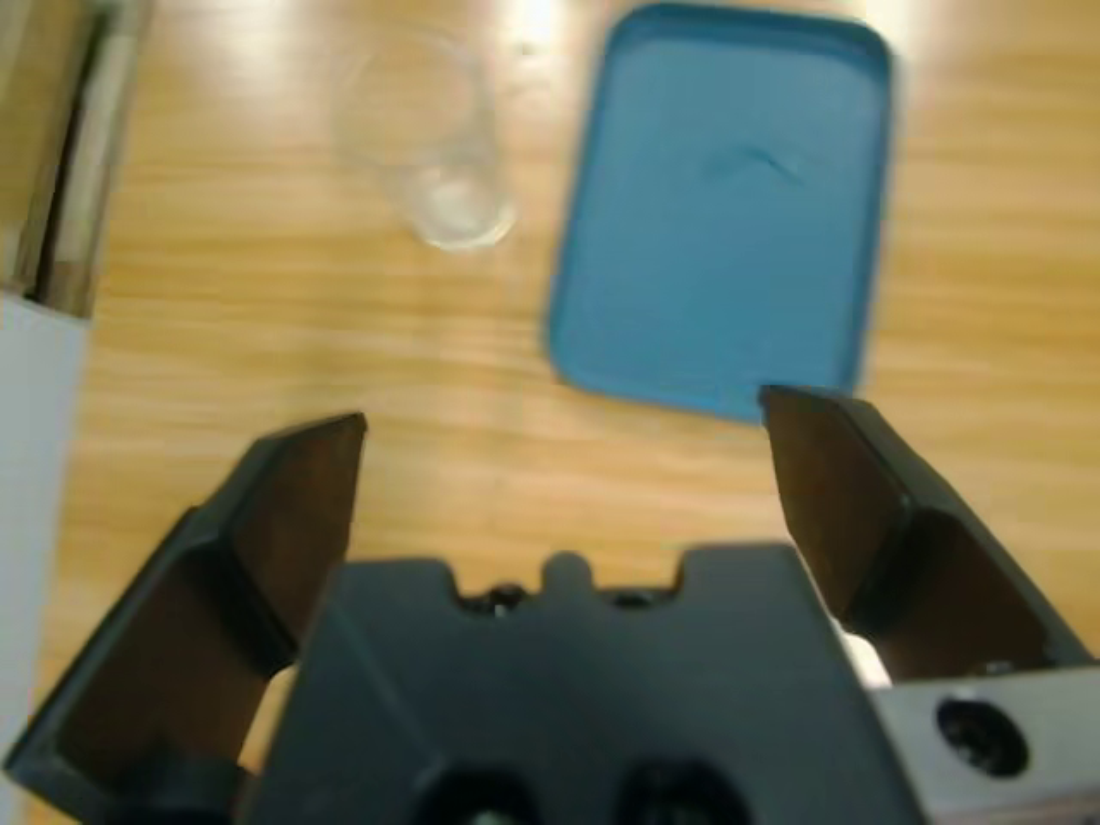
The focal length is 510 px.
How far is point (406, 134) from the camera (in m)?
0.322
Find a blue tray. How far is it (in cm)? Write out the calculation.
Location: (722, 207)
Edges: (575, 187), (879, 235)
Apparent span = √((879 - 575)² + (235 - 187)²) = 308 px
Real span ≈ 17.3 cm
Depth = focal length × real span / apparent span = 510 × 17.3 / 308 = 28.6 cm
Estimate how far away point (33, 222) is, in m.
0.485
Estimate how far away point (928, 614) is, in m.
0.074
